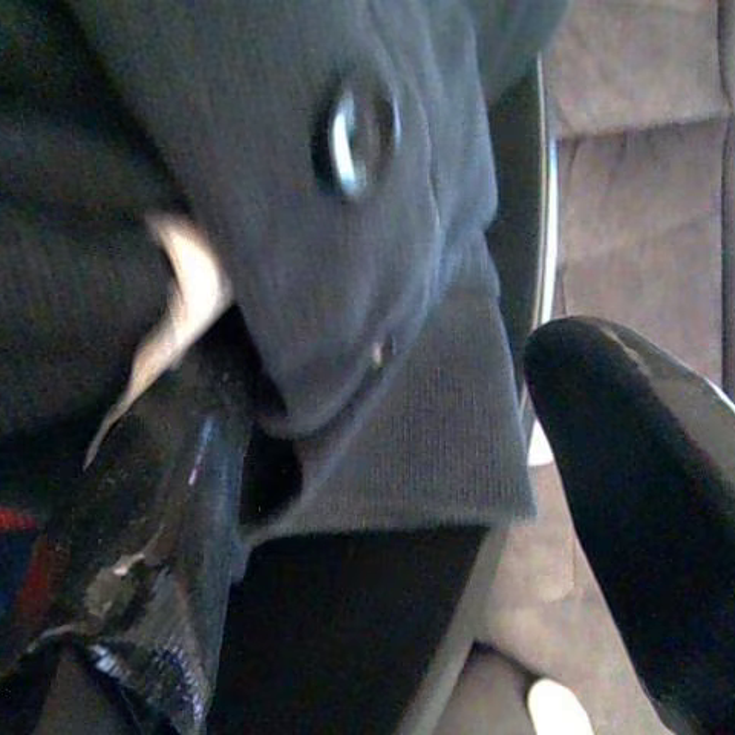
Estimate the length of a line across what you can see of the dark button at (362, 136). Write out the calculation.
Real span ≈ 1.4 cm
Endpoints: (362, 75), (362, 193)
Span in pixels = 193 - 75 = 118 px
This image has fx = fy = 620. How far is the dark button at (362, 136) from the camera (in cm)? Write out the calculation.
Distance = focal length × real span / span in pixels = 620 × 1.4 / 118 = 7.4 cm
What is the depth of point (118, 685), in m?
0.055
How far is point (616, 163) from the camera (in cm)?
73.9
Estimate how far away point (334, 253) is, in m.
0.083
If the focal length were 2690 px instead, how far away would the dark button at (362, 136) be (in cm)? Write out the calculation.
Distance = focal length × real span / span in pixels = 2690 × 1.4 / 118 = 31.9 cm
